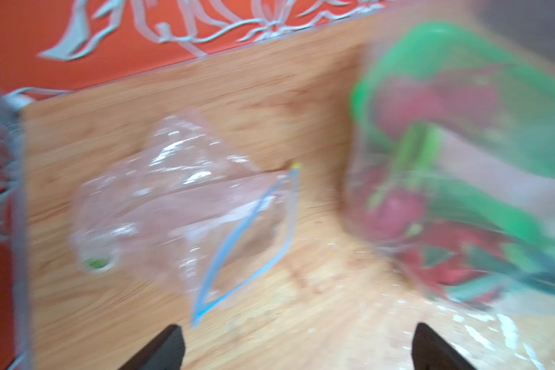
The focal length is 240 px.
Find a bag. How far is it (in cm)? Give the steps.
Location: (184, 213)
Endpoints: (103, 174), (277, 261)
Apparent span = sqrt((277 - 103)^2 + (261 - 174)^2) = 195 px
True span ≈ 29.8 cm
Depth = focal length * true span / apparent span = 240 * 29.8 / 195 = 36.7 cm
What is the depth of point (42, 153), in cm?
37.0
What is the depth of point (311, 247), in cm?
34.0
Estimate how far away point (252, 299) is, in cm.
31.2
